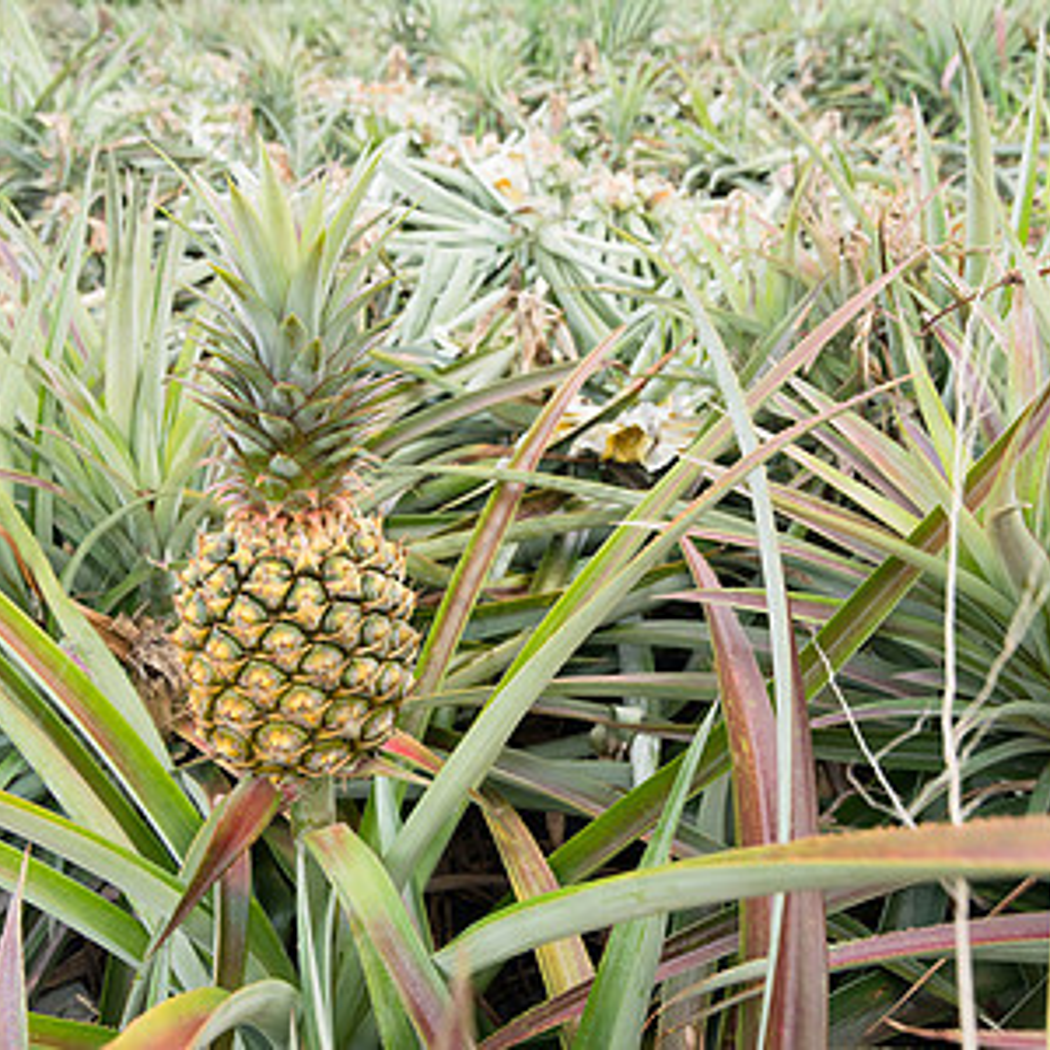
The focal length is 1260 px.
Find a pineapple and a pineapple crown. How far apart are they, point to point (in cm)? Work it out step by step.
Pineapple: pixel (288, 502), depth: about 65.8 cm
Pineapple crown: pixel (295, 337), depth: about 62.9 cm
Gap across the image: about 8.2 cm
Depth gap = 65.8 - 62.9 = 2.9 cm
Straight-line distance = sqrt(gap across the image^2 + depth gap^2) = sqrt(8.2^2 + 2.9^2) = 8.7 cm
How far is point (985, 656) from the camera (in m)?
0.793
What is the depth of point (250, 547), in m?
0.643
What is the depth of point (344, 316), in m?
0.648
